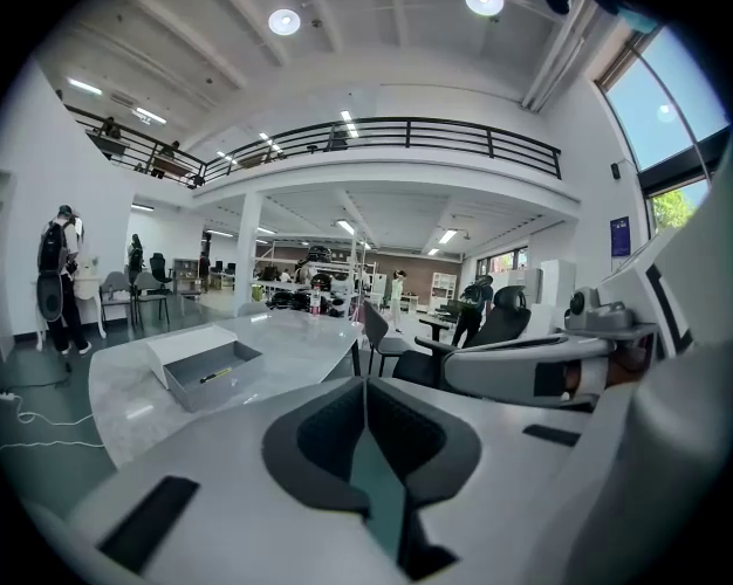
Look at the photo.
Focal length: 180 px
Estimate the camera's range to the surface at (251,150).
around 2.8 meters

Say which is nearer to the lens: the surface at (302,321) or the surface at (362,198).
the surface at (302,321)

how far is the surface at (330,308) from the surface at (251,150) in real life
around 3.9 meters

Say the depth of the surface at (330,308).
around 2.7 meters

I need to know: is the surface at (338,346) over 0.54 meters from the camera? (yes/no)
yes

Straight-line distance, the surface at (247,374) to the surface at (338,346)?
around 0.4 meters

Which is nearest the camera out of the surface at (247,374) and the surface at (377,137)?
the surface at (247,374)

Straight-line distance, the surface at (302,321) to the surface at (362,198)?
around 3.0 meters

